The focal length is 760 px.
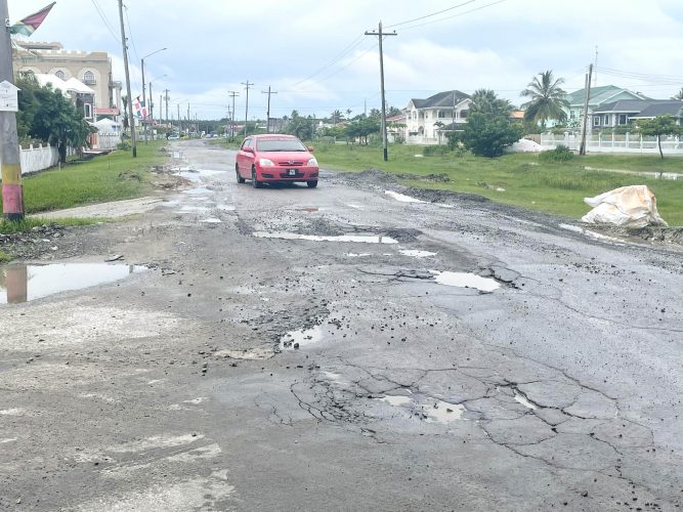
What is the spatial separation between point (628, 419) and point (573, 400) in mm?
448

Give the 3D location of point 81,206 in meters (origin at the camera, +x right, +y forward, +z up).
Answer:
(-6.24, 18.19, 1.19)

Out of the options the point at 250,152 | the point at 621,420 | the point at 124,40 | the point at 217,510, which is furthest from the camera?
the point at 124,40

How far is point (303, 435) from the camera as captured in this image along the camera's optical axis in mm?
4793

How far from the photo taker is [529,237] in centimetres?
1377

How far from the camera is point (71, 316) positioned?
7695mm

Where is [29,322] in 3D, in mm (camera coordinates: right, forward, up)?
(-3090, 7504, -653)

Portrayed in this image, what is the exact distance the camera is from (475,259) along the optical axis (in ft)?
36.7

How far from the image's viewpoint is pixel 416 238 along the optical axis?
1316 centimetres

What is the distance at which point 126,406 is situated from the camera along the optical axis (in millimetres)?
5273

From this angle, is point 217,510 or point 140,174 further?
point 140,174

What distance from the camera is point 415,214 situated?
16.7m

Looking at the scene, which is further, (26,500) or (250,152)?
(250,152)

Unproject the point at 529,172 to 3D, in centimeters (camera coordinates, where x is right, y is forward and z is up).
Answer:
(904, 3638, 400)

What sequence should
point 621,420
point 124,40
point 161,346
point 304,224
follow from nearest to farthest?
point 621,420, point 161,346, point 304,224, point 124,40

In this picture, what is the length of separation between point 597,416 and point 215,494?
271 cm

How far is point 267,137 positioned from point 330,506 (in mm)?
20475

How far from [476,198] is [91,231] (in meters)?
11.1

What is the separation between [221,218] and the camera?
50.9ft

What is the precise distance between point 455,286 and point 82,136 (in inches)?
1719

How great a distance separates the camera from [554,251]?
12148 millimetres

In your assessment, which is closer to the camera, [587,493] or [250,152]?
[587,493]

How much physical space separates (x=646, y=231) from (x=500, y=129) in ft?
148
